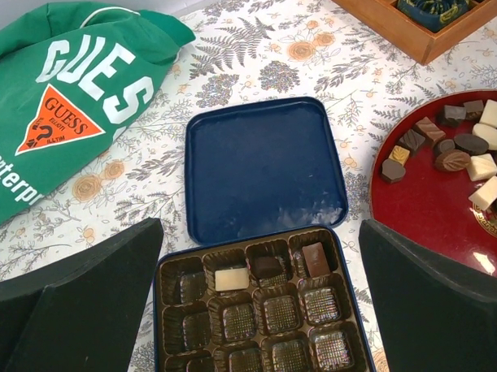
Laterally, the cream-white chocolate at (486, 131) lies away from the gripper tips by 10.2 in right.
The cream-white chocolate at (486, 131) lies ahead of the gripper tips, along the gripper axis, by 8.8 in.
